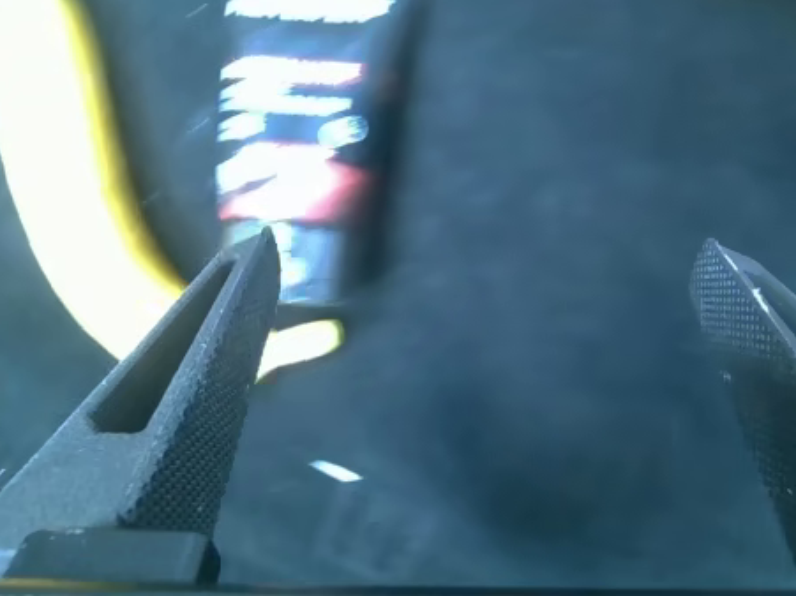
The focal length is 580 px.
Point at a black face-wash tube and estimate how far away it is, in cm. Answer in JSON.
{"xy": [318, 25], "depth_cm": 20.1}
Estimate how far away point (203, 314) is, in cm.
10.2
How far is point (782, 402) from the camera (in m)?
0.095
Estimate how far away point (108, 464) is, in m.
0.073
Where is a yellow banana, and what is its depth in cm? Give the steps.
Location: (112, 275)
Edge pixels: (8, 181), (119, 140)
Size in pixels = sqrt((119 - 8)^2 + (181 - 140)^2) = 118 px
True size ≈ 4.5 cm
Distance = focal length * true size / size in pixels = 580 * 4.5 / 118 = 22.1 cm
